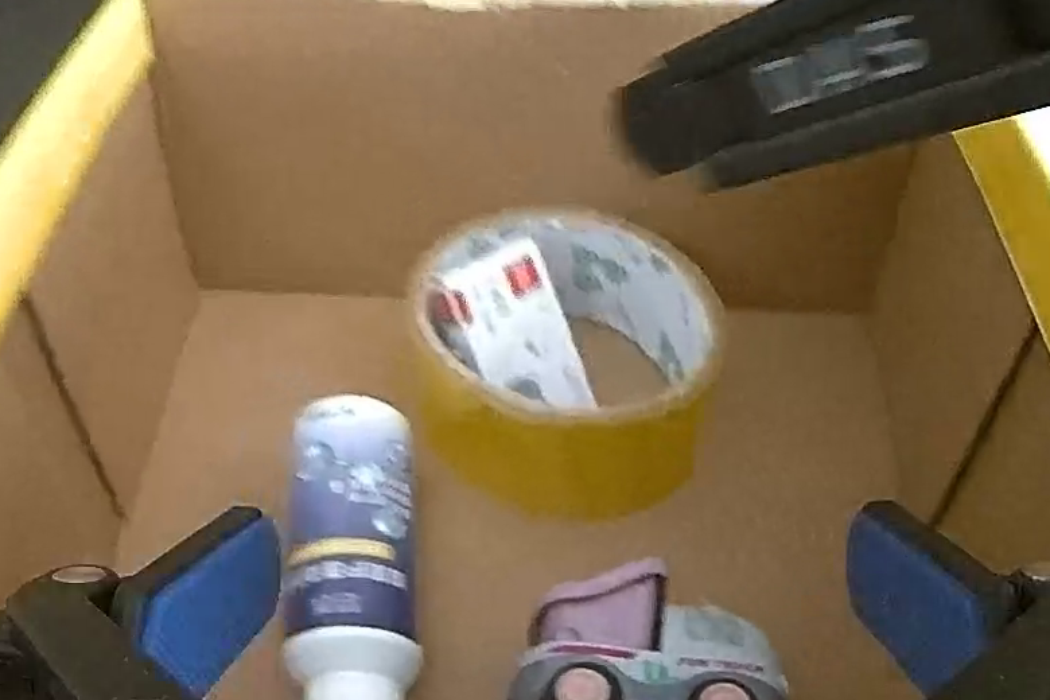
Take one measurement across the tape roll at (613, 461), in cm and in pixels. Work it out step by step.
Physical span: about 9.0 cm
Edge pixels: (566, 212), (566, 516)
Span in pixels = 516 - 212 = 304 px
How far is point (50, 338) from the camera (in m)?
0.212
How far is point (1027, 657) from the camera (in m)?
0.077
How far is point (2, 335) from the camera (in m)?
0.189
